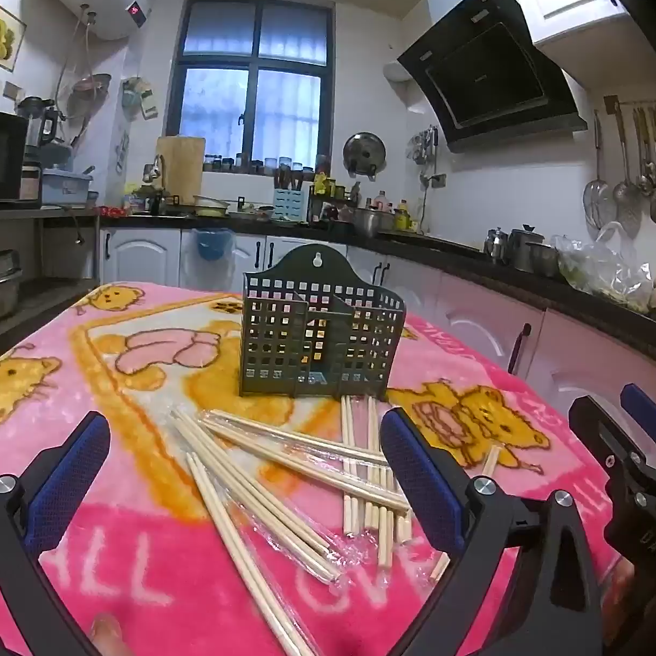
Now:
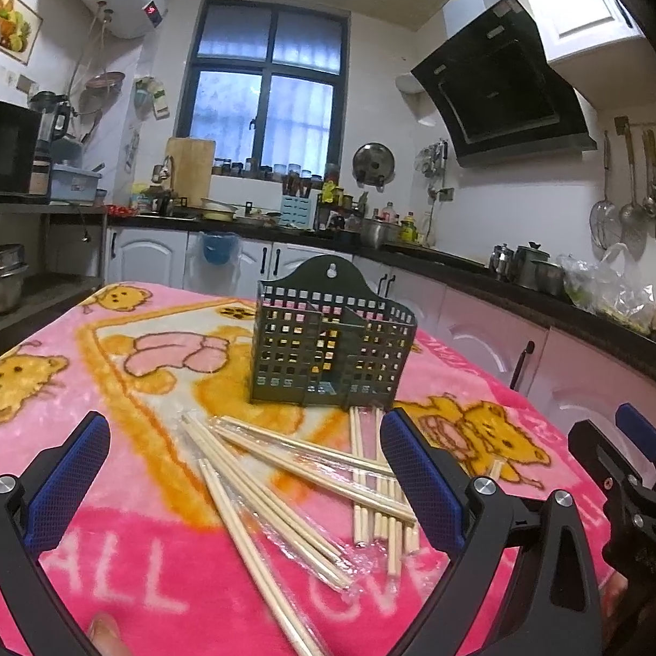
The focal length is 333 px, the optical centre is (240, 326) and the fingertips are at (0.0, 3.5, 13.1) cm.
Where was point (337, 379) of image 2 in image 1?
[327, 369]
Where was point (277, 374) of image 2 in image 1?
[266, 366]
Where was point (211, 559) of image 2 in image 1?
[198, 552]
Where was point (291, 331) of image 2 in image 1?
[279, 322]
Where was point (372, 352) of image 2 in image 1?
[362, 339]
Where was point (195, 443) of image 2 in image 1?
[184, 438]
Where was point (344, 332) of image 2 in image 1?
[333, 320]
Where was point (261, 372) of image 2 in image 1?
[250, 364]
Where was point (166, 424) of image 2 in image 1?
[156, 420]
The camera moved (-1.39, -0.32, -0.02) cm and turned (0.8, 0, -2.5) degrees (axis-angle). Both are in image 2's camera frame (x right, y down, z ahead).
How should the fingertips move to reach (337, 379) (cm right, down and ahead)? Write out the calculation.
Match in image 1: (327, 369)
Lens distortion: too large to triangulate
Estimated depth ~ 35.2 cm
Right of the camera ~ 10.7 cm
Down from the camera ~ 5.8 cm
From the fingertips = (right, down, depth) - fingertips = (10.7, 5.8, 35.2) - (0.0, 3.5, 13.1) = (10.7, 2.3, 22.1) cm
Would closing now pinch that exact spot? no
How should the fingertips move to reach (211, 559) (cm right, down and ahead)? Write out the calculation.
Match in image 1: (198, 552)
Lens distortion: too large to triangulate
Estimated depth ~ 16.0 cm
Right of the camera ~ -1.7 cm
Down from the camera ~ 13.6 cm
From the fingertips = (right, down, depth) - fingertips = (-1.7, 13.6, 16.0) - (0.0, 3.5, 13.1) = (-1.7, 10.1, 2.9) cm
Would closing now pinch that exact spot? no
